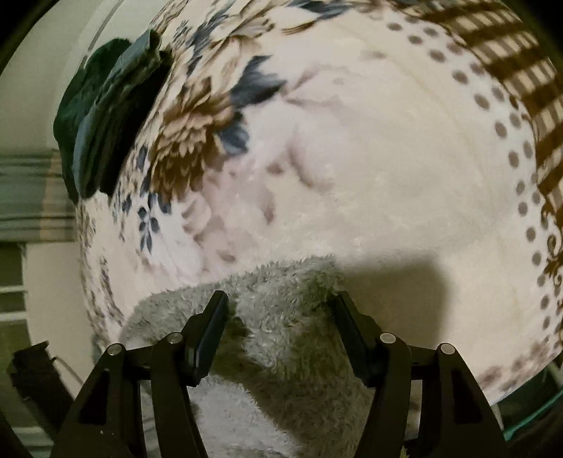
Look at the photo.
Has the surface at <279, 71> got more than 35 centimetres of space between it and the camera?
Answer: No.
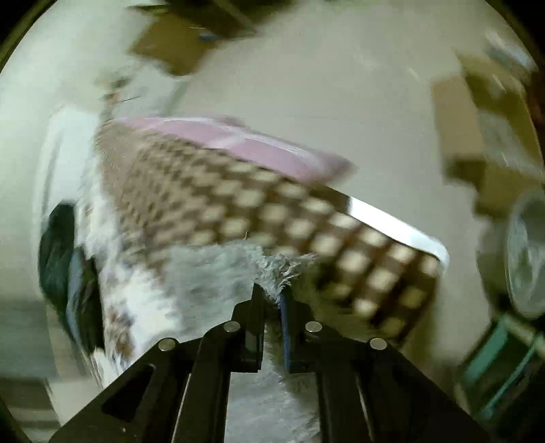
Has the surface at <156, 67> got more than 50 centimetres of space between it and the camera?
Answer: Yes.
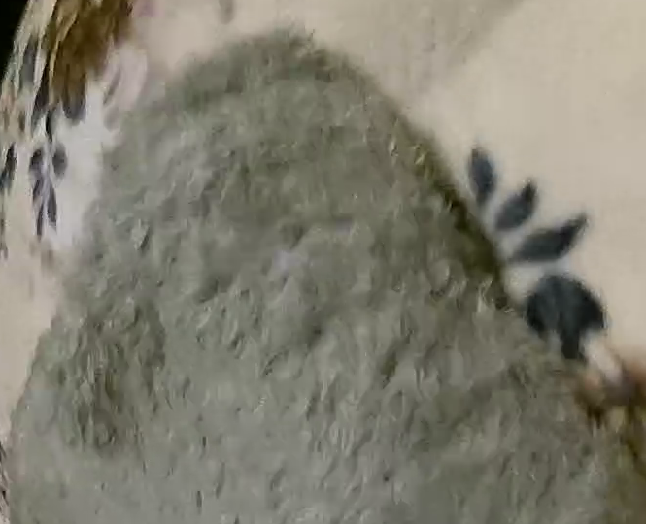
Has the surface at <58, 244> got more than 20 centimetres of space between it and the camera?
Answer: Yes.
